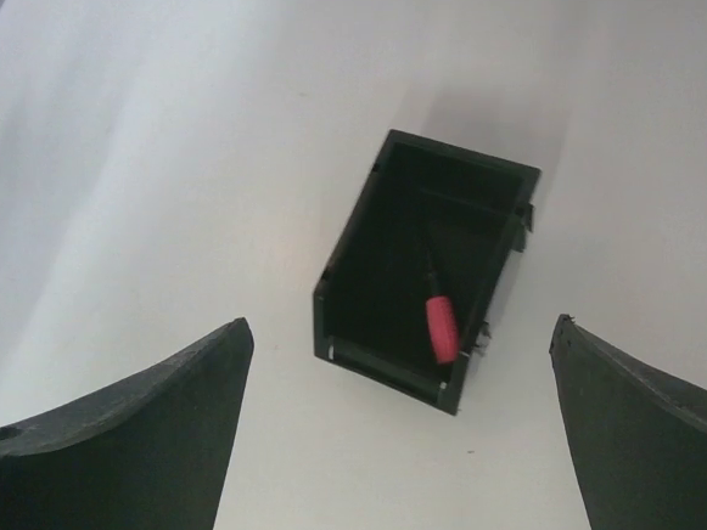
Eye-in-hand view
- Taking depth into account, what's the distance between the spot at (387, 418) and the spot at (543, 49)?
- 35.1 centimetres
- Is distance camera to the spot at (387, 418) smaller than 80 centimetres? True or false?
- true
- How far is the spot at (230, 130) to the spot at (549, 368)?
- 37.1 centimetres
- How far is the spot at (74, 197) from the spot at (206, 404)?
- 52.1 centimetres
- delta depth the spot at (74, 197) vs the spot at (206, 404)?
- 44.6 centimetres
